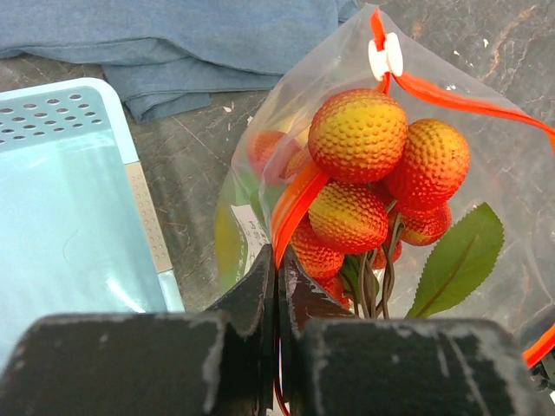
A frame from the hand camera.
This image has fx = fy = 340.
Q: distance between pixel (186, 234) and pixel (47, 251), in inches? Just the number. 4.6
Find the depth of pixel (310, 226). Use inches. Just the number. 6.5
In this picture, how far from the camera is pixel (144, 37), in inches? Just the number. 10.7
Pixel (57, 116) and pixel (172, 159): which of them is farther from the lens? pixel (172, 159)
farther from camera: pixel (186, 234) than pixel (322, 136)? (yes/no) yes
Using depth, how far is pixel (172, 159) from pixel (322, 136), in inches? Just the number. 9.0
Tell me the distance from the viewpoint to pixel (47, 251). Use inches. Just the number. 11.3
